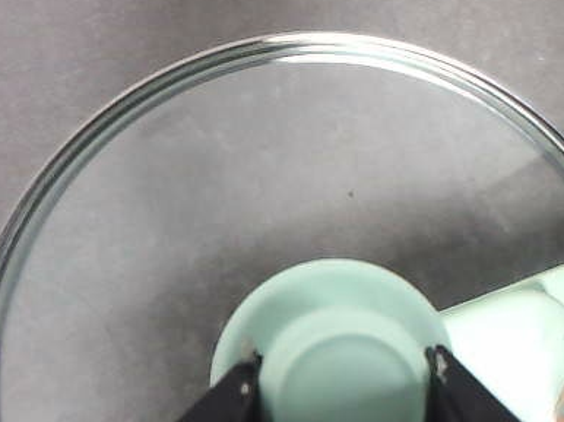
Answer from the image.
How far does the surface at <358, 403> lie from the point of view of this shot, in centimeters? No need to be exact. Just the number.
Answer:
11
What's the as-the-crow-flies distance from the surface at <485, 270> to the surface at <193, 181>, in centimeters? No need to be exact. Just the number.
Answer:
18
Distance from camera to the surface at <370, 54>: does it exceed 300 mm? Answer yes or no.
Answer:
No.
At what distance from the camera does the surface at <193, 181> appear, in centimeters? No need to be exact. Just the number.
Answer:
41
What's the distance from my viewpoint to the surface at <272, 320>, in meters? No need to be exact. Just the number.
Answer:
0.12
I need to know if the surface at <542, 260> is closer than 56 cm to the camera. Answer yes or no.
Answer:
Yes.
